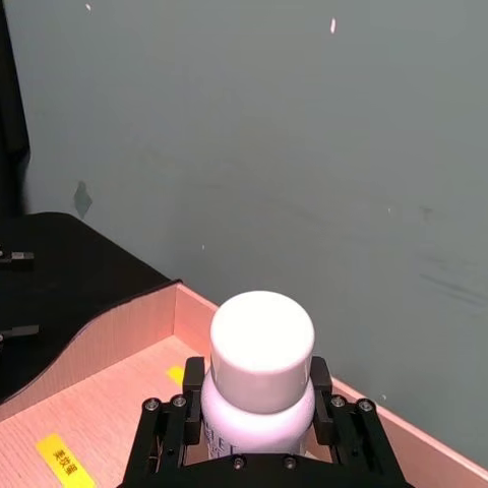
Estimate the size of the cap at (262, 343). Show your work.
Physical size ≈ 4.0 cm
Endpoints: (262, 291), (262, 413)
Size in pixels = 413 − 291 = 122 px
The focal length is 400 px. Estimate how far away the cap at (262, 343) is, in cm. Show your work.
Depth = focal length × physical size ÷ size in pixels = 400 × 4.0 ÷ 122 = 13.1 cm
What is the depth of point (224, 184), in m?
0.514
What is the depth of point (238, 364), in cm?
11.9
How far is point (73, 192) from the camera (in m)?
0.801
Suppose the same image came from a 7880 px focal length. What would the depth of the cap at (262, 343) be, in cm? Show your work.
Depth = focal length × physical size ÷ size in pixels = 7880 × 4.0 ÷ 122 = 258.4 cm
